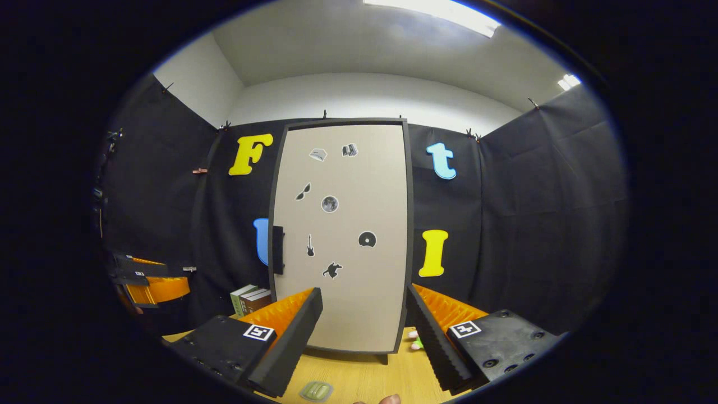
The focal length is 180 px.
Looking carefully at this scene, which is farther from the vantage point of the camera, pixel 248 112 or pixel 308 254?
pixel 248 112

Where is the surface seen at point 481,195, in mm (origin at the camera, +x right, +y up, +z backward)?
(779, 77, -965)

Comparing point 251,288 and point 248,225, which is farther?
point 248,225

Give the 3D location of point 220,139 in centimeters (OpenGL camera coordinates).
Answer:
(-95.2, 51.8, -87.8)

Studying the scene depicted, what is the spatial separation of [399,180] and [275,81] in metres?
1.597

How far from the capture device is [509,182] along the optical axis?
79.0 centimetres

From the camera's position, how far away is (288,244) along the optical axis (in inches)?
17.47

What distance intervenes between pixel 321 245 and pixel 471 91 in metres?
2.639

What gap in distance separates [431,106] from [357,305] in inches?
72.64

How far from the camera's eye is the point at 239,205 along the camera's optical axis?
2.848ft

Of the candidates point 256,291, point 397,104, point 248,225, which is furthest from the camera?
point 397,104

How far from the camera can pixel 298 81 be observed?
117.3 cm

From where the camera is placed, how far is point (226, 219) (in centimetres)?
83.8

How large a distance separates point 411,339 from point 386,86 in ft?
7.001

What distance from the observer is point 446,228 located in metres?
0.924

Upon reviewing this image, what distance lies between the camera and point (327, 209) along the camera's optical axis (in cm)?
45.3

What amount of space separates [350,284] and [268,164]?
2.915 feet

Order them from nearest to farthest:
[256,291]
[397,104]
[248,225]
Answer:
[256,291] → [248,225] → [397,104]

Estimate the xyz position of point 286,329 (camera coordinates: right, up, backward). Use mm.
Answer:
(-44, -84, -78)

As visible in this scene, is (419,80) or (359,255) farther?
(419,80)

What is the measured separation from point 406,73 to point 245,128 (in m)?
1.757

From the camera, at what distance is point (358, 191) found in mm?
455

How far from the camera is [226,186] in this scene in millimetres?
876
